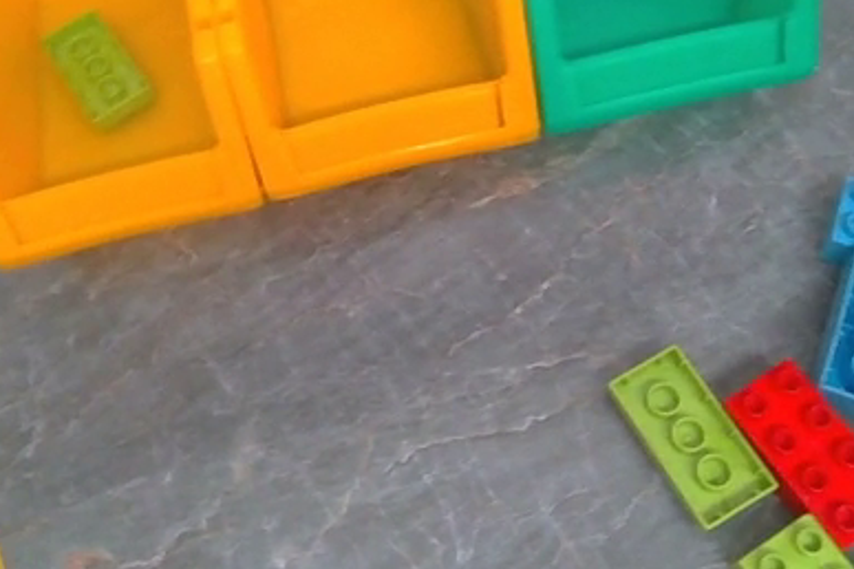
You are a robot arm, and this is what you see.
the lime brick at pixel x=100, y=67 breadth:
1.3 in
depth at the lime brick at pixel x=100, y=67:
16.7 in
